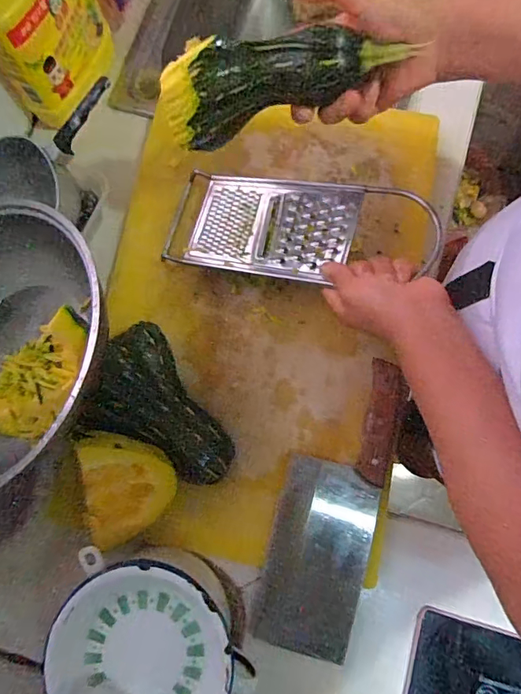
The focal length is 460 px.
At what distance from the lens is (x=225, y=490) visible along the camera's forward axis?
18.53 inches

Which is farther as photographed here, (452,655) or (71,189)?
(71,189)

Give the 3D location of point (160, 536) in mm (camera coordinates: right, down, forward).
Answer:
(-100, 190, 460)

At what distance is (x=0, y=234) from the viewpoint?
471 mm

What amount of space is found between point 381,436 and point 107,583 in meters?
0.28

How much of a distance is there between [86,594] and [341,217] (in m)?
0.41

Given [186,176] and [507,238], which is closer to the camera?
[507,238]

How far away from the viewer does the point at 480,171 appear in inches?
43.63

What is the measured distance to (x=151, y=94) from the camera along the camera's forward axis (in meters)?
0.60

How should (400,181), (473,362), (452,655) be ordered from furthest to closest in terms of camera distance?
(400,181) > (452,655) > (473,362)

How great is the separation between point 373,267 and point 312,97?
0.499 feet

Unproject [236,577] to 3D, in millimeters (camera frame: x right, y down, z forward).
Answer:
(-24, 235, 467)

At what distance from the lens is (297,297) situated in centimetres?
51.2

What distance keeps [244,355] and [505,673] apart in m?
0.41

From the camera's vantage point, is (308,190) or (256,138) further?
(256,138)

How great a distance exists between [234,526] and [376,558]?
149 mm

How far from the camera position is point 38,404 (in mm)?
390

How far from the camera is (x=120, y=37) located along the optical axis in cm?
63.3

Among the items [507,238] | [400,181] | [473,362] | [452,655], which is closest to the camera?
[473,362]

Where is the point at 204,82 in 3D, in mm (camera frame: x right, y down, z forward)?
(-44, -208, 361)

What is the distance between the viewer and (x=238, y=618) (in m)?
0.45

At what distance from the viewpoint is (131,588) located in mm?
393

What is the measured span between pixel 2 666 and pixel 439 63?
668mm
